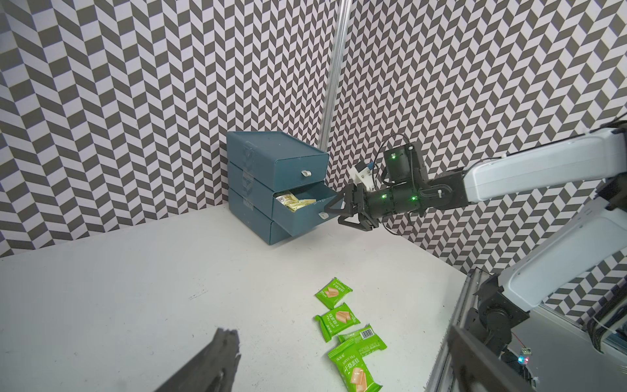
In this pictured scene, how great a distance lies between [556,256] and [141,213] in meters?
0.850

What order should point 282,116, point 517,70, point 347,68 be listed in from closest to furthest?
point 517,70
point 282,116
point 347,68

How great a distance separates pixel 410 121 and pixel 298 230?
0.521 m

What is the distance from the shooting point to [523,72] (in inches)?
21.58

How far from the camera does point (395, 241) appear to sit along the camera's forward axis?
747 millimetres

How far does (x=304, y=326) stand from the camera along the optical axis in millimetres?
423

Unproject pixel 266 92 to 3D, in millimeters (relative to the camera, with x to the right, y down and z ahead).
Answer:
(-201, -343, 688)

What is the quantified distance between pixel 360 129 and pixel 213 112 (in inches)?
20.22

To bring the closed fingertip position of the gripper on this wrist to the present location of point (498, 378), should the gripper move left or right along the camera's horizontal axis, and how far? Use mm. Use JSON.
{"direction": "right", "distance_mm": 48}

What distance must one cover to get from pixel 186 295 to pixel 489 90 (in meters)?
0.863

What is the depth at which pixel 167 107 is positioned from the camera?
508mm

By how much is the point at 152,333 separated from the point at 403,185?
0.497 meters

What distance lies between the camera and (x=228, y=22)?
53.4cm

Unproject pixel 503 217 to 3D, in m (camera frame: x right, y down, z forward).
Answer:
(0.504, 0.020, 0.644)

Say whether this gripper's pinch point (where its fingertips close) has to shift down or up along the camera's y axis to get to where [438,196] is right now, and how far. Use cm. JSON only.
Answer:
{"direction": "up", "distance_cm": 7.1}

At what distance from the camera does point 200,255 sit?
510 millimetres

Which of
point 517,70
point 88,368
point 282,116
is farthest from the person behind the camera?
point 282,116

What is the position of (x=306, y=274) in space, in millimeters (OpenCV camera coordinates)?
(-58, 149, 534)

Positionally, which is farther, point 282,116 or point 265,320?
point 282,116

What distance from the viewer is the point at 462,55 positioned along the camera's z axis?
61.6 cm

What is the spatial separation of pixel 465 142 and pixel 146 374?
85.9cm

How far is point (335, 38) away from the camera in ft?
2.669

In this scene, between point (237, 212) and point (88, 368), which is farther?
point (237, 212)

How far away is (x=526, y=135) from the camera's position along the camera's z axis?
0.573 m

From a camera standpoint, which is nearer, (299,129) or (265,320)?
(265,320)

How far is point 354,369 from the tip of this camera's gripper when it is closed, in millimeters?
332

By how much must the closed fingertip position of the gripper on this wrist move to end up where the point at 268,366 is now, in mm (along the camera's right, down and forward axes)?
(-101, 187, 260)
